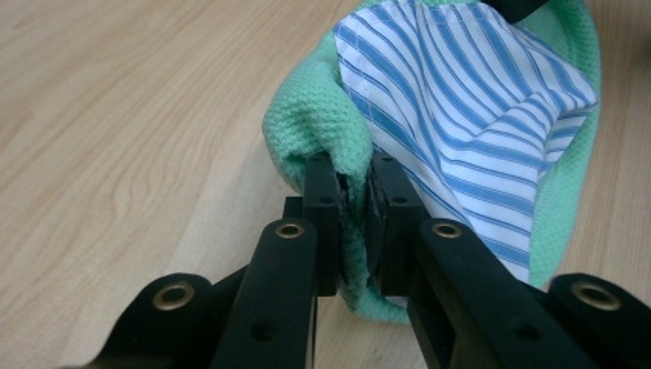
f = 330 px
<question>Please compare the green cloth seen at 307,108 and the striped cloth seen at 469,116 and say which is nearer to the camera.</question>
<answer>The green cloth is nearer.</answer>
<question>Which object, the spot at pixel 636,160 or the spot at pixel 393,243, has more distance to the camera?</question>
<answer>The spot at pixel 636,160, I'd say.</answer>
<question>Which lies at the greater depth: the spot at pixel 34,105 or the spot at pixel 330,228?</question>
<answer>The farther one is the spot at pixel 34,105.</answer>
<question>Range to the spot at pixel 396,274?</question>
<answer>Estimated at 8.1 cm.</answer>
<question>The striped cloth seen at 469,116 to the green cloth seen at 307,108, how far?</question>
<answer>They're about 7.1 cm apart.</answer>
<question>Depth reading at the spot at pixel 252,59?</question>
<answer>19.4 cm.</answer>
